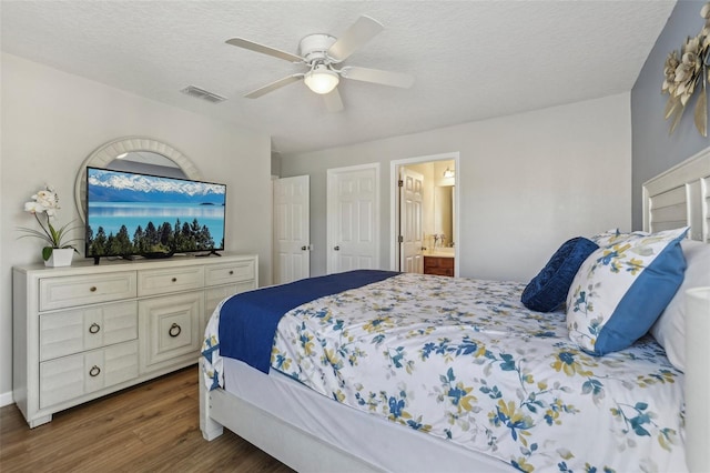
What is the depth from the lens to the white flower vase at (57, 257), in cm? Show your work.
Edges: (44, 261), (72, 260)
Physical size parallel to the image plane ≈ 19.3 cm
Size in the image = √((72 − 44)² + (261 − 260)²) = 28 px
Focal length ≈ 320 px
Depth = focal length × physical size / size in the image = 320 × 19.3 / 28 = 220.6 cm
